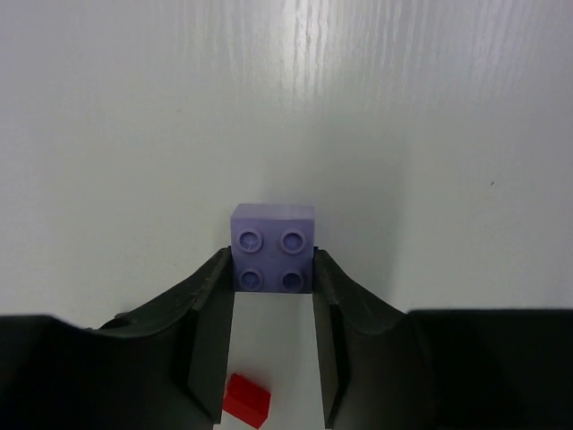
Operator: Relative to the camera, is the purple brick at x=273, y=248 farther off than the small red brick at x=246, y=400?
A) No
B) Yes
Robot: A
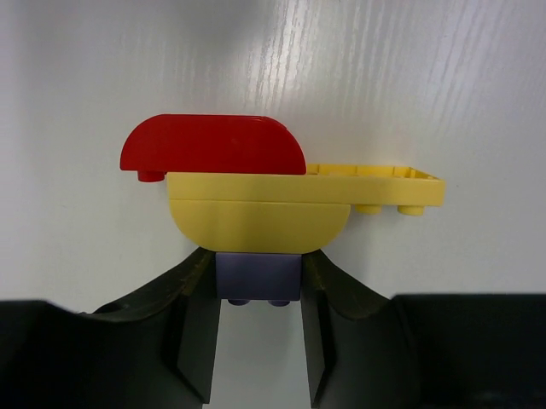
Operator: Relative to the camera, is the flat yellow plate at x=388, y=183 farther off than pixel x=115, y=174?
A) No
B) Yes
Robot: A
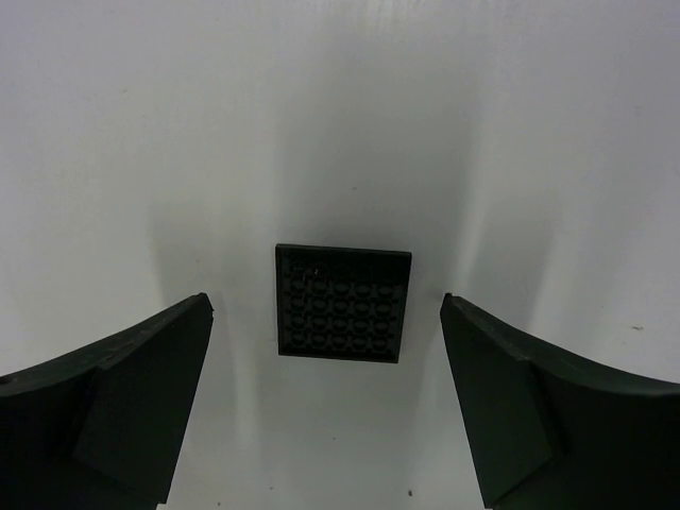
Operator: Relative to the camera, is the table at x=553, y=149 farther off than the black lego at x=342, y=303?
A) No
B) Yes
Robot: A
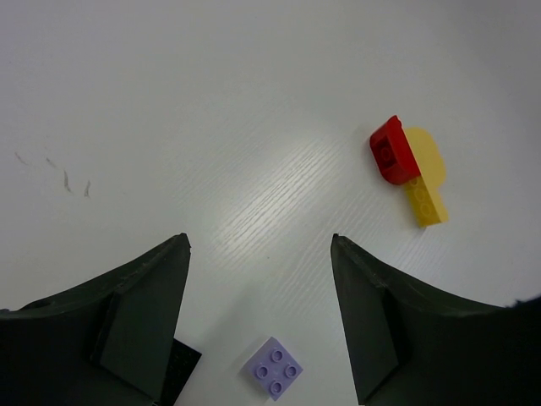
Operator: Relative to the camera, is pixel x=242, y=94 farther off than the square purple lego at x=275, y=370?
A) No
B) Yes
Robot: B
